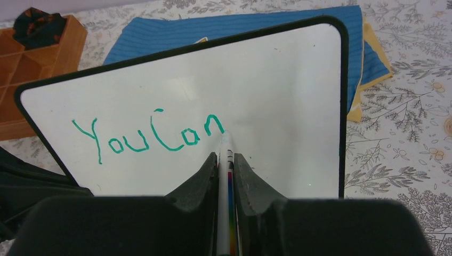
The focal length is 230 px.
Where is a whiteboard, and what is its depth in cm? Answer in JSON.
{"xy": [118, 116], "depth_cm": 21.9}
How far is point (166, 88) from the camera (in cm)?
20.4
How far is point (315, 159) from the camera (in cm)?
23.4
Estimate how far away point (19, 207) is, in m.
0.24
